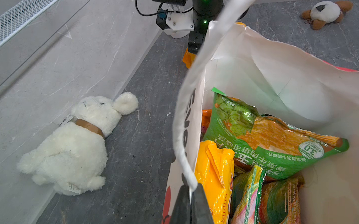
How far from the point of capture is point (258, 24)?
1.669 ft

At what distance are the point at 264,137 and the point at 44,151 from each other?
43.4 centimetres

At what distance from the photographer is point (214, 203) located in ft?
0.52

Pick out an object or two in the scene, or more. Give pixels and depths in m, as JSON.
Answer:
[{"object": "yellow-orange packet", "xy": [214, 174], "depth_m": 0.169}]

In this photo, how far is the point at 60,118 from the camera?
48.1cm

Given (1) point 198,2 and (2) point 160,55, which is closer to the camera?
(1) point 198,2

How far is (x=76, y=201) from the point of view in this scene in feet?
1.44

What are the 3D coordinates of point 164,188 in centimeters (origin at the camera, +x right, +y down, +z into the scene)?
(-2.9, 15.0, 37.2)

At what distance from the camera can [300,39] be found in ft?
1.39

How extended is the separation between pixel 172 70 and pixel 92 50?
0.792 feet

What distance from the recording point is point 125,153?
1.489 feet

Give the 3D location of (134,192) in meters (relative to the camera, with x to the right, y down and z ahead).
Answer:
(-0.096, 0.165, 0.392)

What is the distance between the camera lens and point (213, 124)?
8.41 inches

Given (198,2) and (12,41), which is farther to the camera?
(12,41)

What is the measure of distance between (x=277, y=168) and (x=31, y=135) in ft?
1.73

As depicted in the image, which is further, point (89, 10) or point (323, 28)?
point (89, 10)

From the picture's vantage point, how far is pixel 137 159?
16.94 inches

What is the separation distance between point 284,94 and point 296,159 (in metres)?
0.07
